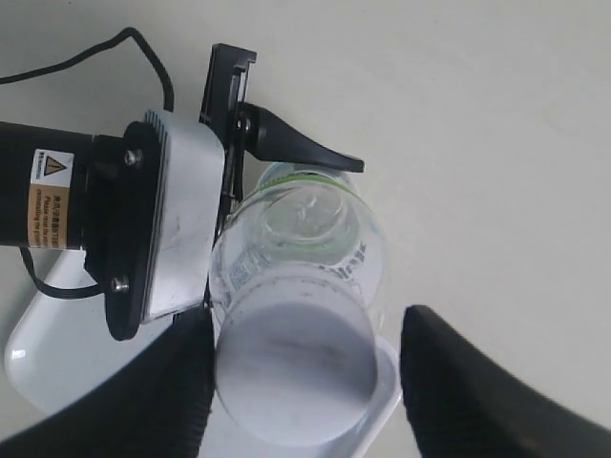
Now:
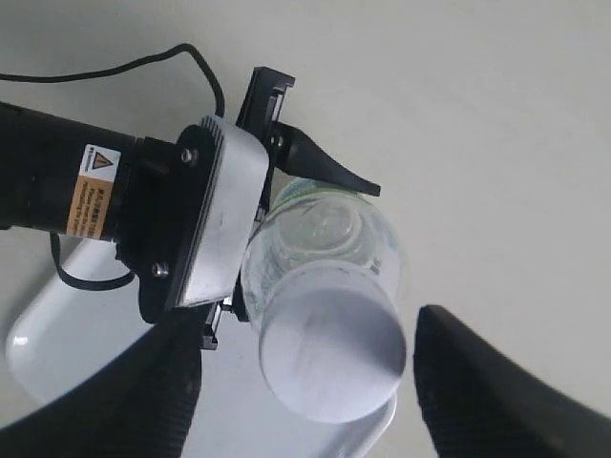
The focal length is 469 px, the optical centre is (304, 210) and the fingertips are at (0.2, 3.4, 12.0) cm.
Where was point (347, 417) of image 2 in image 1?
[320, 440]
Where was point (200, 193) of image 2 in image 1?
[151, 197]
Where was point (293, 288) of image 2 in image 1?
[249, 304]
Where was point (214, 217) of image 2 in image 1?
[169, 222]
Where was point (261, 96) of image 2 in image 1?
[221, 77]
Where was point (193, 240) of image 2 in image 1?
[150, 250]
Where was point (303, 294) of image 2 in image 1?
[258, 310]
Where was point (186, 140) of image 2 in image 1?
[130, 139]
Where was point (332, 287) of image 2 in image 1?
[293, 302]
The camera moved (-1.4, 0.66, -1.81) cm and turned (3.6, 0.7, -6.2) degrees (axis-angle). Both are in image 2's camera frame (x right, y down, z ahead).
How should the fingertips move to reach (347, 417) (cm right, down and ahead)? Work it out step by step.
Same point in image 1: (320, 440)
Lens distortion: small
With the camera's turn undone = (320, 440) rotated by (-3.6, -0.7, 6.2) degrees = (287, 478)
Disparity in y = 478 - 417 = 61 px
Pixels from centre = 478 - 210 = 268 px
Depth = (focal length * move down - pixels from centre * move ahead) / disparity = (469 * 0.66 - 268 * (-1.81)) / 61 = (309.54 - (-485.08)) / 61 = 794.62 / 61 = 13.0 cm
Right of the camera = (x - centre x) * depth / focal length = (347 - 304) * 13.0 / 469 = 1.2 cm
Down from the camera = (y - centre y) * depth / focal length = (417 - 210) * 13.0 / 469 = 5.7 cm
Offset = (right, down, depth) - fingertips = (1.2, 5.7, 13.0) - (0.2, 3.4, 12.0) = (1.0, 2.3, 1.0) cm
Would the fingertips close on that exact spot? no
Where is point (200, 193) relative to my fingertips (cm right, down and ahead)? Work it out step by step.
Same point in image 1: (151, 197)
Lens distortion: small
With the camera's turn undone = (151, 197) rotated by (-3.6, -0.7, 6.2) degrees = (145, 210)
Disparity in x = 145 - 200 = -55 px
Pixels from centre = 145 - 304 = -159 px
Depth = (focal length * move right - pixels from centre * move ahead) / disparity = (469 * (-1.4) - (-159) * (-1.81)) / (-55) = (-656.6 - 287.79) / (-55) = -944.39 / (-55) = 17.2 cm
Right of the camera = (x - centre x) * depth / focal length = (200 - 304) * 17.2 / 469 = -3.8 cm
Down from the camera = (y - centre y) * depth / focal length = (193 - 210) * 17.2 / 469 = -0.6 cm
Offset = (right, down, depth) - fingertips = (-3.8, -0.6, 17.2) - (0.2, 3.4, 12.0) = (-4.0, -4.0, 5.2) cm
Would the fingertips close on that exact spot? no
